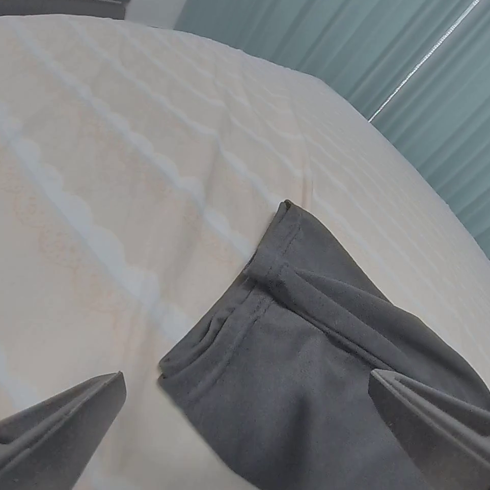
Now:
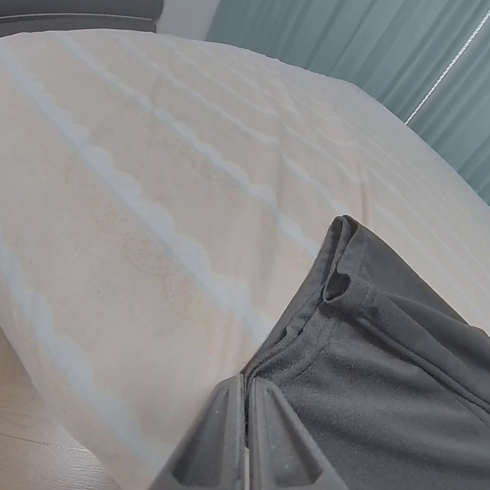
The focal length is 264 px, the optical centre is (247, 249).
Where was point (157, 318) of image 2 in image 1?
[65, 308]
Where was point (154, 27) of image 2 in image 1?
[123, 10]
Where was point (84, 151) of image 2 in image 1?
[14, 143]
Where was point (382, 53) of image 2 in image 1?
[352, 49]
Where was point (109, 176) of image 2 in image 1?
[35, 169]
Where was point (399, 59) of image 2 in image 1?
[367, 56]
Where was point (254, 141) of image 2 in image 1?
[192, 132]
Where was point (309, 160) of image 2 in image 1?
[251, 153]
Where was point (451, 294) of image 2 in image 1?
[391, 289]
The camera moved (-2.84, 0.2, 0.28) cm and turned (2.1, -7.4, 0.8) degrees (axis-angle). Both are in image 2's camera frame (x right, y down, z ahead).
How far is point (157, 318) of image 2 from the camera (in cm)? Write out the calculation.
Same point in image 1: (65, 308)
Lens distortion: too large to triangulate
Depth ≈ 11.0 cm
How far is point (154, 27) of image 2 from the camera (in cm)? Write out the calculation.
Same point in image 1: (123, 10)
Lens distortion: too large to triangulate
Depth ≈ 144.1 cm
